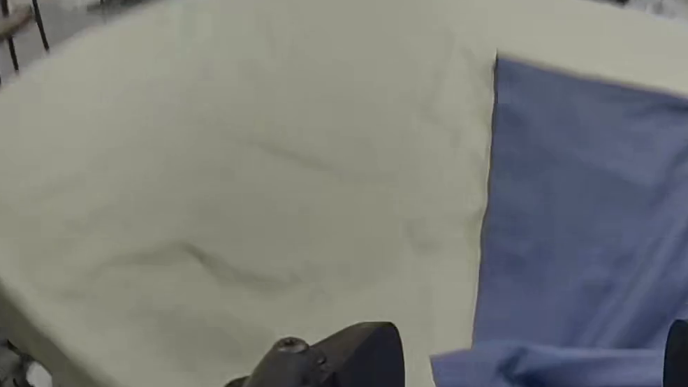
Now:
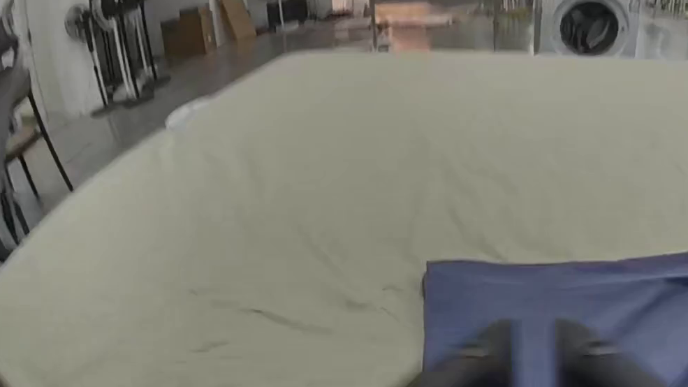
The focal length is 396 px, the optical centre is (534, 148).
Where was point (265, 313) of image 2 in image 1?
[266, 150]
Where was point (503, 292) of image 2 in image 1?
[531, 162]
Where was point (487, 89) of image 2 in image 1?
[509, 6]
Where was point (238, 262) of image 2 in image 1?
[242, 104]
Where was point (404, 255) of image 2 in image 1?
[427, 117]
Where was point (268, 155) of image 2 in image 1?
[284, 23]
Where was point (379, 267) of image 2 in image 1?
[400, 124]
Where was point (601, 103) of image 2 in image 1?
[621, 38]
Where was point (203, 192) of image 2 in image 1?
[210, 46]
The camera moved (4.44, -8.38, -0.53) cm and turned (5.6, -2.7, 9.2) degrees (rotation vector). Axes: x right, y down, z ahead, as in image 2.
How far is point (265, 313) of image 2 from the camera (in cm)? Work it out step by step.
Match in image 1: (266, 150)
Lens distortion: too large to triangulate
Depth by eye ≈ 27.4 cm
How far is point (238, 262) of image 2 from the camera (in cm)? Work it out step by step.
Match in image 1: (242, 104)
Lens distortion: too large to triangulate
Depth by eye ≈ 32.0 cm
